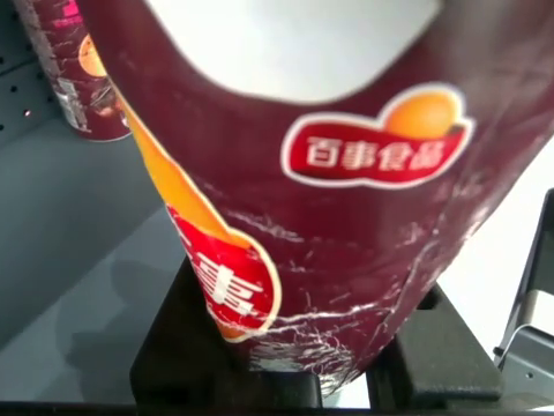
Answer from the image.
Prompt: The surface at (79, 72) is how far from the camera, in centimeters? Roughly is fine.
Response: It's roughly 28 cm from the lens.

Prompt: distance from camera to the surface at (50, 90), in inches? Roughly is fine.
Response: The surface at (50, 90) sits about 13 in away.

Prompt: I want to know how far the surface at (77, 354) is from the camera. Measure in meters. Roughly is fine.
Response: Depth: 0.22 m.

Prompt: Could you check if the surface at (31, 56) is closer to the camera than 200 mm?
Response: No

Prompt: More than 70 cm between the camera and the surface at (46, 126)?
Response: No

